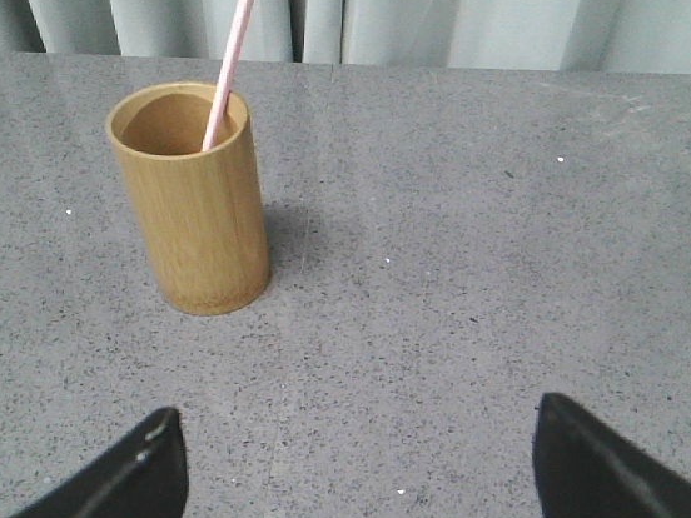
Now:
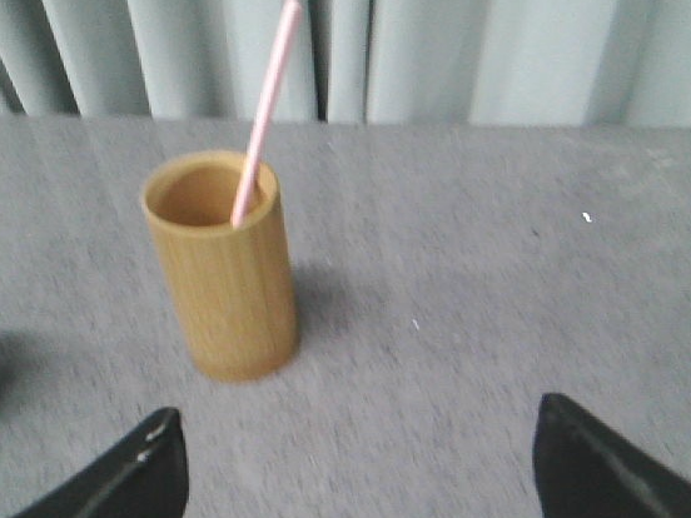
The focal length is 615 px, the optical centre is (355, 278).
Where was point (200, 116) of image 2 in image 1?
[171, 56]
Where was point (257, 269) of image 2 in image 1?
[225, 193]
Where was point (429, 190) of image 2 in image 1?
[405, 132]
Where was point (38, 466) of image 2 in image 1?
[5, 391]
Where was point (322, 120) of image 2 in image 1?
[297, 61]
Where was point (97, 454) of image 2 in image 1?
[65, 381]
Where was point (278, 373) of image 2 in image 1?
[249, 305]
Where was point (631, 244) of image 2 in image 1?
[602, 185]
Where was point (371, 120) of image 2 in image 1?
[347, 61]
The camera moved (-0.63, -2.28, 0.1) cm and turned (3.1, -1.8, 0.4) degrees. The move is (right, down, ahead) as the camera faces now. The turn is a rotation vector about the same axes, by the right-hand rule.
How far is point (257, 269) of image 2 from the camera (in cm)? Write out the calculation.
Match in image 1: (225, 193)
Lens distortion: small
Corrected for the turn = (225, 193) rotated by (-3.1, 1.8, -0.4) degrees = (245, 228)
Parallax in y = 228 − 269 = -41 px
Pixels from centre = 228 − 278 = -50 px
Depth = (focal length × move down − pixels from centre × move ahead) ÷ parallax = (615 × (-2.28) − (-50) × 0.1) ÷ (-41) = (-1402.2 − (-5)) ÷ (-41) = -1397.2 ÷ (-41) = 34.1 cm
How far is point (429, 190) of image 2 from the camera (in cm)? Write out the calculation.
Match in image 1: (405, 132)
Lens distortion: small
Corrected for the turn = (405, 132) rotated by (-3.1, 1.8, -0.4) degrees = (423, 166)
Parallax in y = 166 − 190 = -24 px
Pixels from centre = 166 − 278 = -112 px
Depth = (focal length × move down − pixels from centre × move ahead) ÷ parallax = (615 × (-2.28) − (-112) × 0.1) ÷ (-24) = (-1402.2 − (-11.2)) ÷ (-24) = -1391 ÷ (-24) = 58.0 cm
